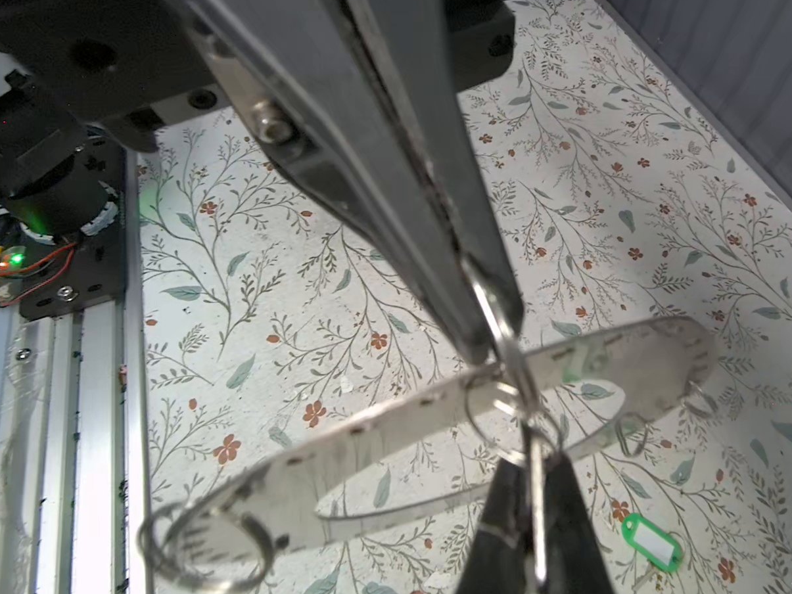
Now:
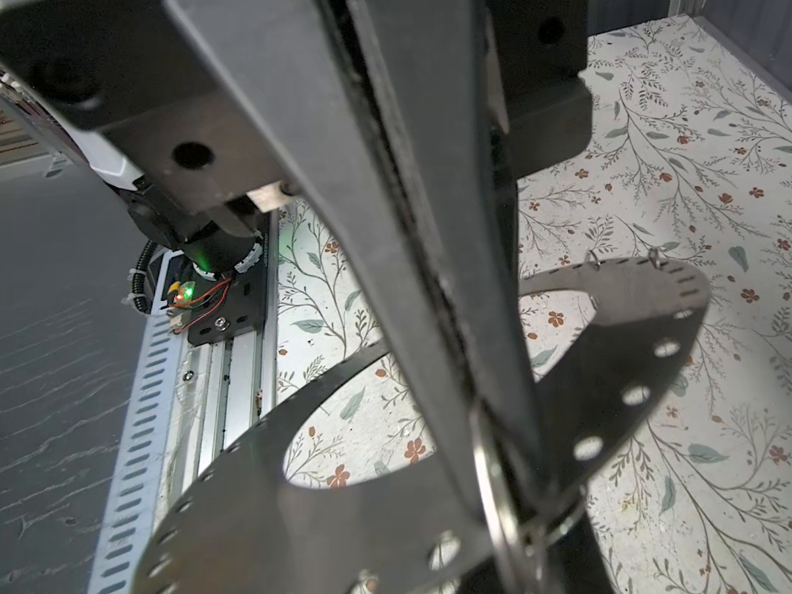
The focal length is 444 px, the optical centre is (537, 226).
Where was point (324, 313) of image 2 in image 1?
[202, 279]
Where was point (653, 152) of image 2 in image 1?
[554, 121]
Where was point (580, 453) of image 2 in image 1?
moved
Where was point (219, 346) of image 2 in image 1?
[65, 319]
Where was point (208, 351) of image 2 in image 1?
[49, 325]
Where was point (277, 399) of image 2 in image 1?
[146, 374]
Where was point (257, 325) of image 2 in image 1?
[115, 294]
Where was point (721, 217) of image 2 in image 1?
[613, 184]
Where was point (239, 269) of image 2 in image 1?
[87, 231]
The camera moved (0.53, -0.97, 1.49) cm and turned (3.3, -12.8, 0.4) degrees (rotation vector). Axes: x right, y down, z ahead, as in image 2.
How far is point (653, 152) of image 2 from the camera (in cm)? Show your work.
Match in image 1: (554, 121)
Lens distortion: small
Corrected for the turn = (554, 121) rotated by (-3.3, 12.8, -0.4) degrees = (654, 144)
Shift in y = 144 - 152 = -8 px, too small to triangulate
Depth by eye ≈ 59.0 cm
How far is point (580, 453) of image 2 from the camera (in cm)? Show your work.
Match in image 1: it moved, so can't triangulate
Depth by eye ≈ 6.8 cm
